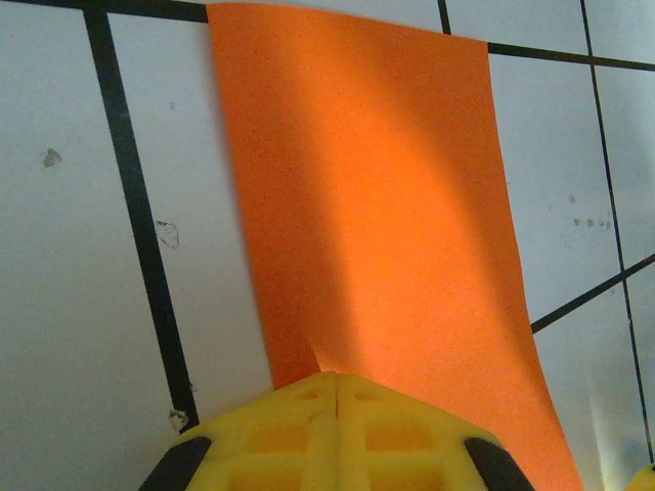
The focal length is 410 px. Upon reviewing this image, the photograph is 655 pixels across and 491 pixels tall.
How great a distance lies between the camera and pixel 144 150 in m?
0.076

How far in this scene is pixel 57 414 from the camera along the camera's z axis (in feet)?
0.219

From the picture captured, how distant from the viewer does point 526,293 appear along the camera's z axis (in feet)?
0.470

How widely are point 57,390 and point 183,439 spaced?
2.3 centimetres

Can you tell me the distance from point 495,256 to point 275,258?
80 mm

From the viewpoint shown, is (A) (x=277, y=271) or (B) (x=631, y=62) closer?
(A) (x=277, y=271)

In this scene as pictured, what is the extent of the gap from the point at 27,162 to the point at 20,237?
0.041 feet

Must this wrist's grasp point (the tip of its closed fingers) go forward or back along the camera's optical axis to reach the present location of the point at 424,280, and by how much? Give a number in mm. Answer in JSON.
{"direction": "forward", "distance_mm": 21}

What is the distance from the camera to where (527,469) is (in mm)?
135

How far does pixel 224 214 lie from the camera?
0.084 metres

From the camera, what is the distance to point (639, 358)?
19.3 cm

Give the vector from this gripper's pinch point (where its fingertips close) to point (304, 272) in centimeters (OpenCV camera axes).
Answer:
(-0.6, -2.8, 0.0)

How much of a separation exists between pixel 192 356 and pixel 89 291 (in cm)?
2.2

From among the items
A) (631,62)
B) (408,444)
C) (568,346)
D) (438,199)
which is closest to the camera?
(408,444)

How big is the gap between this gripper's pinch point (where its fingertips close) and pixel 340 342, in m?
0.012

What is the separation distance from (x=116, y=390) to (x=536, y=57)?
0.579 feet

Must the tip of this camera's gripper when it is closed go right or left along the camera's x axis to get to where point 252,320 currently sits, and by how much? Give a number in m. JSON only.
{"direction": "left", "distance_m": 0.017}

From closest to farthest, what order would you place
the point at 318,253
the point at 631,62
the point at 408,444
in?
the point at 408,444 < the point at 318,253 < the point at 631,62

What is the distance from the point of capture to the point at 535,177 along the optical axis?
5.93 inches

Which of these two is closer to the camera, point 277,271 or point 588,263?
point 277,271

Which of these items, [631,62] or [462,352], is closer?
[462,352]

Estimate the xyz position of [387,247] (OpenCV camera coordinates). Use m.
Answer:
(0.016, 0.000, 0.108)

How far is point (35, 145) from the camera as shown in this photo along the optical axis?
0.220 ft

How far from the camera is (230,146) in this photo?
3.38 inches

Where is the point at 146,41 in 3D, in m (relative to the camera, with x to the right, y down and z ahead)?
(-0.035, -0.040, 0.077)

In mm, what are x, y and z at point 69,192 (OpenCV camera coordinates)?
(-44, -10, 69)

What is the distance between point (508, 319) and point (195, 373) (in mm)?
103
